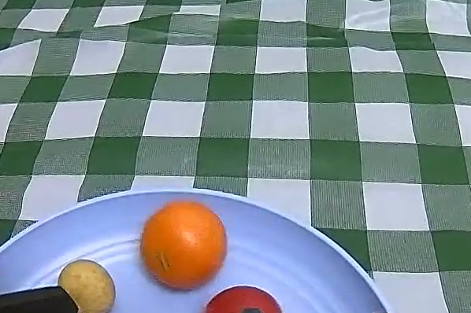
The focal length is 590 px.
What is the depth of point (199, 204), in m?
0.256
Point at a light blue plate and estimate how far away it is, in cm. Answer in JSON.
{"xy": [324, 293], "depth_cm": 25.9}
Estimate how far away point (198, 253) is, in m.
0.245
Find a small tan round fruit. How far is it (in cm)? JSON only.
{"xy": [83, 279], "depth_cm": 23.8}
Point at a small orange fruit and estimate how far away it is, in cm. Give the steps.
Position in the image: (184, 237)
Edges: (153, 214), (214, 274)
Size in the image = sqrt((214 - 153)**2 + (274 - 214)**2) = 86 px
Real size ~ 3.7 cm
Depth = focal length * real size / size in the image = 590 * 3.7 / 86 = 25.4 cm
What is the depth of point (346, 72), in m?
0.378
